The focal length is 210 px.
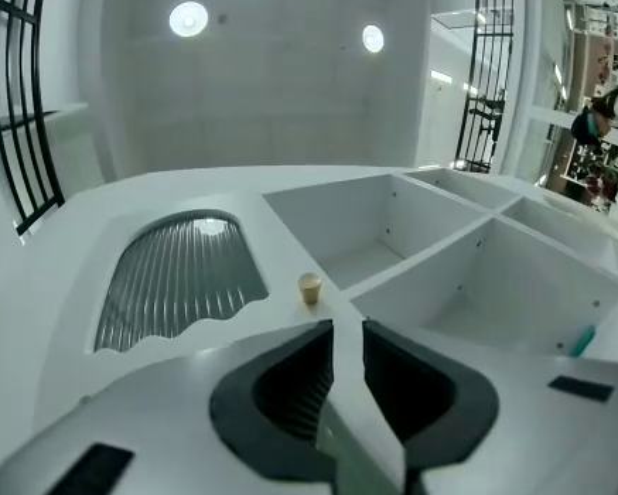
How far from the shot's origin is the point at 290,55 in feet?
10.79

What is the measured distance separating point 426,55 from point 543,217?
557.6 centimetres

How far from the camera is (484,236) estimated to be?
13.84 inches

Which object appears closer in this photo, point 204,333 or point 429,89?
point 204,333

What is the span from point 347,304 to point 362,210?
0.44 meters

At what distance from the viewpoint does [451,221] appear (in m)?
0.43

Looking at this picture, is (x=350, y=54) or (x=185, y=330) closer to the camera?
(x=185, y=330)

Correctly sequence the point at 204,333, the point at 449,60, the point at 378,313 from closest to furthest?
the point at 204,333
the point at 378,313
the point at 449,60

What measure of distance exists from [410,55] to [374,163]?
9.634 feet

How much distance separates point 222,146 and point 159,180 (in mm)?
2894

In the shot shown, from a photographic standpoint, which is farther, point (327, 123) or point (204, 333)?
point (327, 123)

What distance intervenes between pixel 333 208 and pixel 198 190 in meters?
1.08

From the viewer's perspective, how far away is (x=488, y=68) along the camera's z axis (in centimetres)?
279.6

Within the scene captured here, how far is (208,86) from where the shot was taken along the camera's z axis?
10.462ft

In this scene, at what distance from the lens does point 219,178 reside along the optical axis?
1.45 m

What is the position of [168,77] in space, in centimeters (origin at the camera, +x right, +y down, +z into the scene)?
(-262.6, -281.7, 279.9)

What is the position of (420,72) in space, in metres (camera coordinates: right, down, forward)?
(2.492, -4.078, 3.505)

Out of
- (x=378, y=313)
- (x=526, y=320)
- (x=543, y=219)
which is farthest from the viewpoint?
(x=543, y=219)

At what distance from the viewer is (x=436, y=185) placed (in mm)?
671

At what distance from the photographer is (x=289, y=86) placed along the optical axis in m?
3.69

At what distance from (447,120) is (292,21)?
15.561 ft

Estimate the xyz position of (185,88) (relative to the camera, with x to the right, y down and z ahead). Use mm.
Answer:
(-2364, -2726, 3049)

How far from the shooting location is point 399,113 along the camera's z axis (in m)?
4.37
